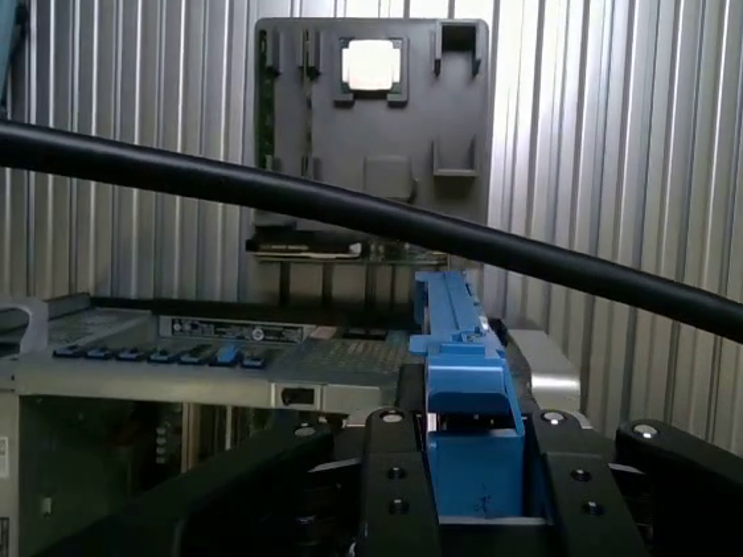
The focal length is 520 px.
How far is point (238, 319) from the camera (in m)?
0.46
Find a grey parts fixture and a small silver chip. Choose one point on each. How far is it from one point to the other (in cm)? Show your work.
Grey parts fixture: at (373, 122), depth ≈ 45.9 cm
Small silver chip: at (370, 64), depth ≈ 44.3 cm
Difference in the image plane ≈ 4.6 cm
Depth difference = 45.9 − 44.3 = 1.6 cm
Straight-line distance = √(difference in the image plane² + depth difference²) = √(4.6² + 1.6²) = 4.9 cm
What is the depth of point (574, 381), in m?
0.31
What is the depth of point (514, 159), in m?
0.46
